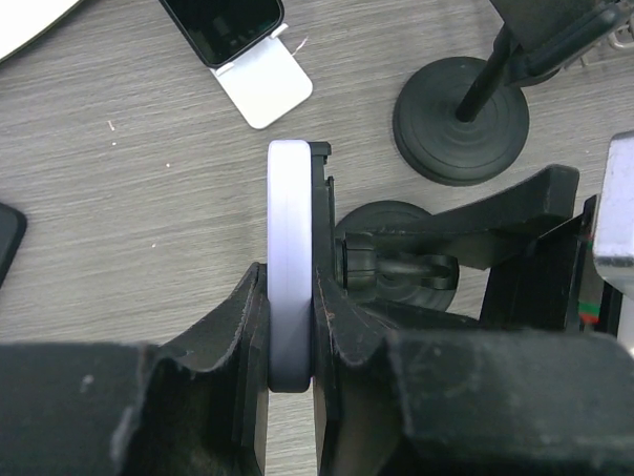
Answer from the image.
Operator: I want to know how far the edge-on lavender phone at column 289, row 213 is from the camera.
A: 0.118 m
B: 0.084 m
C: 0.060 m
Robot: A
